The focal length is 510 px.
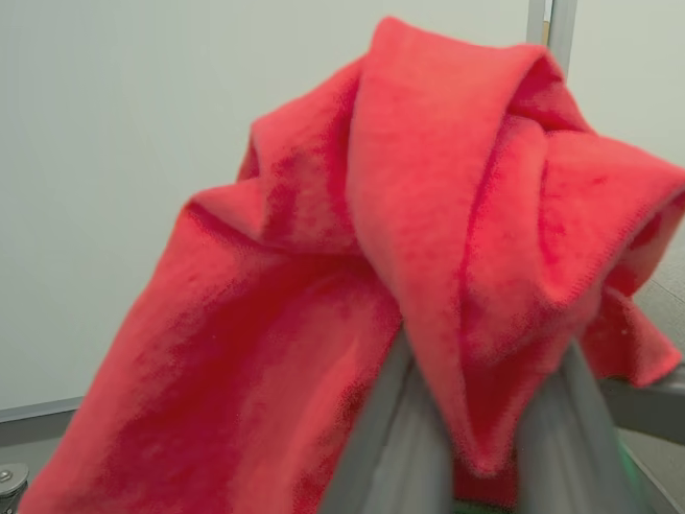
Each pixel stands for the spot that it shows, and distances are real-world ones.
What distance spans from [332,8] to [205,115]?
21.8 centimetres

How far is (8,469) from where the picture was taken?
0.74 meters

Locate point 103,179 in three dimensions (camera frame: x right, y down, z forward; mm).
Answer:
(-296, -102, 718)

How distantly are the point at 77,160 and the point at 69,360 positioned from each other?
11.52 inches

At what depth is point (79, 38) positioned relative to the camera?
0.64m

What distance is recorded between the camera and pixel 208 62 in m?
0.67

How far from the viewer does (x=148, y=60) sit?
0.66m

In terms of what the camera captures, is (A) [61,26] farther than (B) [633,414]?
Yes

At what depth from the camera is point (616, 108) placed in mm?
802

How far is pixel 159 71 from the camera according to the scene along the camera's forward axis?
671mm

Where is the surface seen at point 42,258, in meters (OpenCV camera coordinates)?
(-0.376, -0.002, 0.749)

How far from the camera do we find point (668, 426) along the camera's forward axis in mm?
111

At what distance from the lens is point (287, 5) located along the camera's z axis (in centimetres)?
65.8

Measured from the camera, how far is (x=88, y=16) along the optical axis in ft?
2.07

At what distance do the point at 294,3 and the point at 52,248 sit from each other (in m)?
0.44

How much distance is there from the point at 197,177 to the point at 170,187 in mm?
36

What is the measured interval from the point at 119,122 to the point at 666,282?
701mm

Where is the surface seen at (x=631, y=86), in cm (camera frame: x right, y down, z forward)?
(50.2, -30.0, 78.9)
